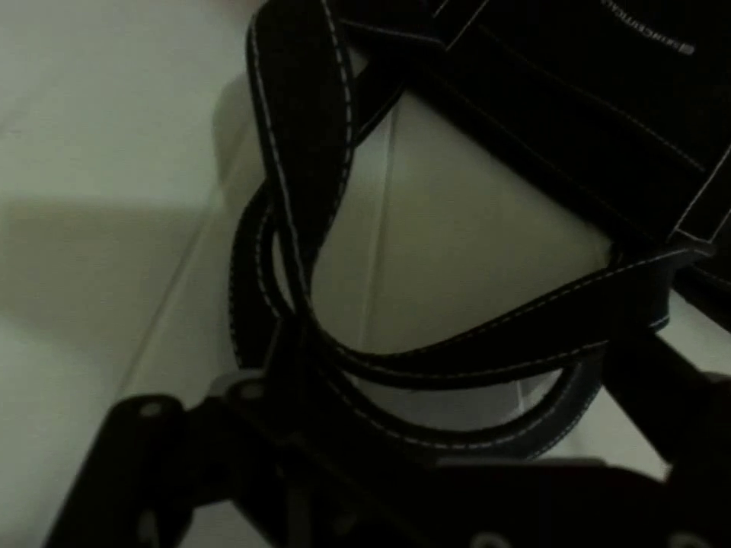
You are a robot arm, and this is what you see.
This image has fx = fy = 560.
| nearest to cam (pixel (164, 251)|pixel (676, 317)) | pixel (164, 251) |
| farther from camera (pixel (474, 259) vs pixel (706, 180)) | pixel (706, 180) |
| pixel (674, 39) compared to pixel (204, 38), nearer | pixel (204, 38) |
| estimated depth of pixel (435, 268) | 11.9 in |
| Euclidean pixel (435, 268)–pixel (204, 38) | 7.8 in |
